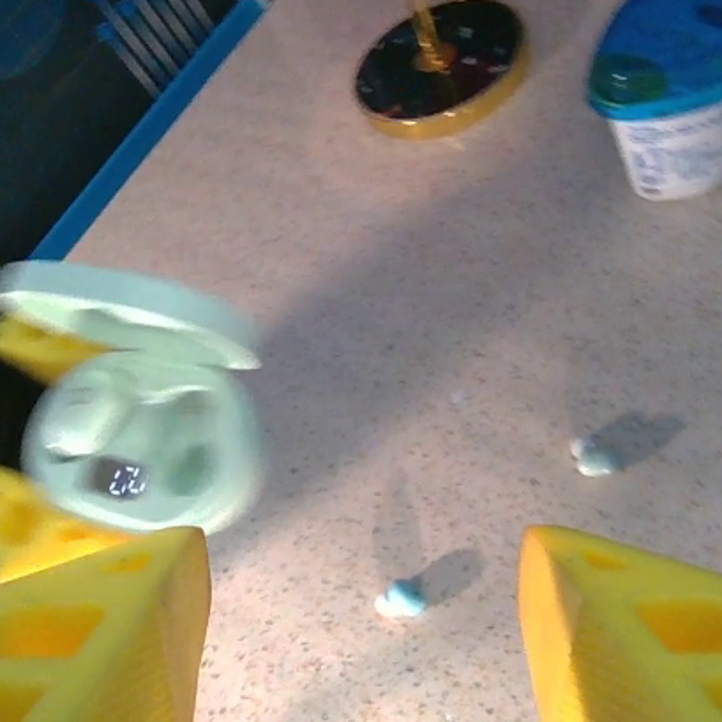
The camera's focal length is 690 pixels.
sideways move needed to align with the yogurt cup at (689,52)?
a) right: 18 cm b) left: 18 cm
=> a
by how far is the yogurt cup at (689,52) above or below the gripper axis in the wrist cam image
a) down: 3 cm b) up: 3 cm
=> b
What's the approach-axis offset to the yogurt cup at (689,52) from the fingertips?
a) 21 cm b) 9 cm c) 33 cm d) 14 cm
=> c
